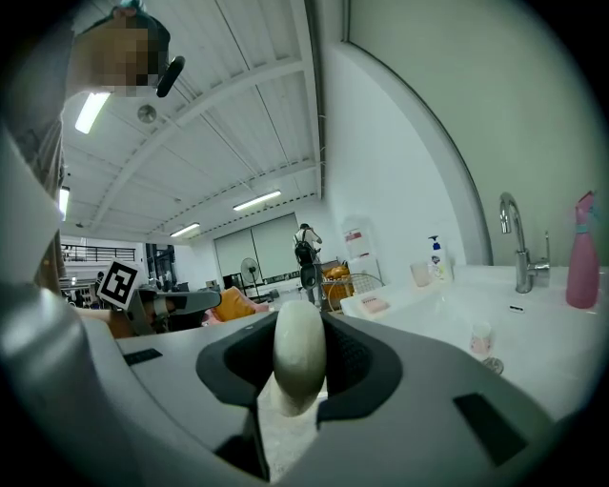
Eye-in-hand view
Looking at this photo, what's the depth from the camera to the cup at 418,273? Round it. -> ~2 feet
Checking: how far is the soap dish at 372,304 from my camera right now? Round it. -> ~2 feet
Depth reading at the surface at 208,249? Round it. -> ~18 feet
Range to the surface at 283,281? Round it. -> ~17 feet
